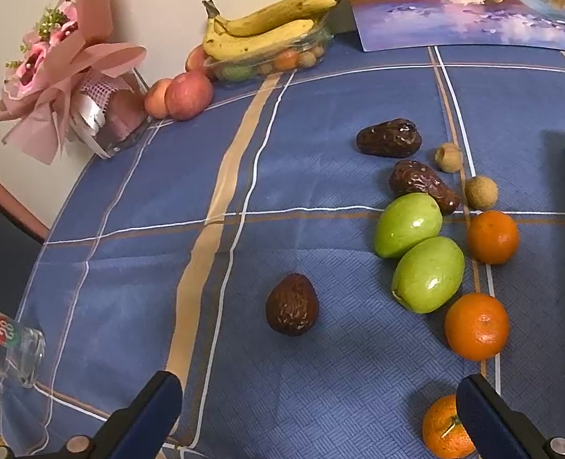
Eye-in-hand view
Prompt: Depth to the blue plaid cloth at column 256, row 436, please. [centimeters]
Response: Roughly 18.3 centimeters from the viewpoint.

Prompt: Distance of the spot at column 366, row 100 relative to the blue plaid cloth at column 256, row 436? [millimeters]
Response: They're about 329 millimeters apart.

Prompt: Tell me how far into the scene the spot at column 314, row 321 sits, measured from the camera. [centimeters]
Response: Approximately 20.4 centimeters.

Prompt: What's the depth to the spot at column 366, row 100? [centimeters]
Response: The depth is 33.0 centimeters.

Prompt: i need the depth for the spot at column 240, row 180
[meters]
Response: Estimated at 0.329 meters.

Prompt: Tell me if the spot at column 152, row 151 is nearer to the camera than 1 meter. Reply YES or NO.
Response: YES.

